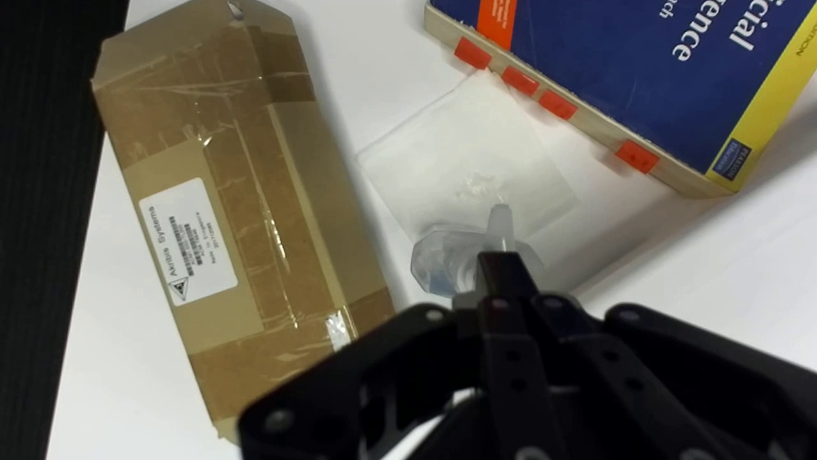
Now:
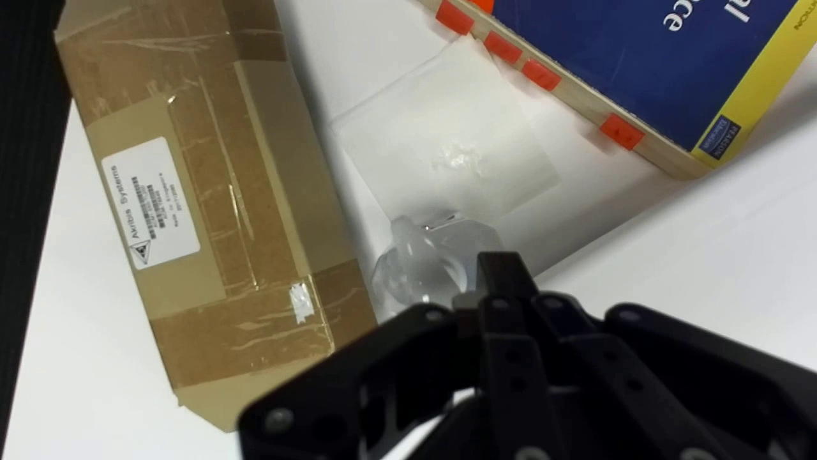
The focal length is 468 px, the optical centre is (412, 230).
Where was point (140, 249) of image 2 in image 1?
[179, 286]
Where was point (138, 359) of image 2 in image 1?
[173, 392]
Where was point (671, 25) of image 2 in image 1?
[680, 55]
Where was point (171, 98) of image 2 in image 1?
[206, 141]
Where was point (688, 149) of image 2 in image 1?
[702, 172]
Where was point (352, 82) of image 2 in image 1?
[374, 116]
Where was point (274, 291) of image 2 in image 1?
[311, 323]
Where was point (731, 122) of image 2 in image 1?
[742, 145]
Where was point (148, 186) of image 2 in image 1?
[185, 225]
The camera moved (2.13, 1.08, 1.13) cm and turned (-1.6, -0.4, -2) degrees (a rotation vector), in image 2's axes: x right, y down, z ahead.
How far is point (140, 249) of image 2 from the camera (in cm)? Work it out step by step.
Same point in image 1: (179, 286)
Lens distortion: small
Without the rotation = (179, 286) rotated by (1.6, 0.4, 2) degrees = (182, 265)
Disparity in x = 182 − 140 = 42 px
Pixels from centre = 182 − 412 = -230 px
Depth = (focal length × move right − pixels from centre × move ahead) / disparity = (468 × 2.13 − (-230) × 1.13) / 42 = (996.84 − (-259.9)) / 42 = 1256.74 / 42 = 29.9 cm
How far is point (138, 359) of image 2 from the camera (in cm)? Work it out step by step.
Same point in image 1: (173, 392)
Lens distortion: small
Without the rotation = (173, 392) rotated by (1.6, 0.4, 2) degrees = (174, 369)
Disparity in x = 174 − 138 = 36 px
Pixels from centre = 174 − 412 = -238 px
Depth = (focal length × move right − pixels from centre × move ahead) / disparity = (468 × 2.13 − (-238) × 1.13) / 36 = (996.84 − (-268.94)) / 36 = 1265.78 / 36 = 35.2 cm
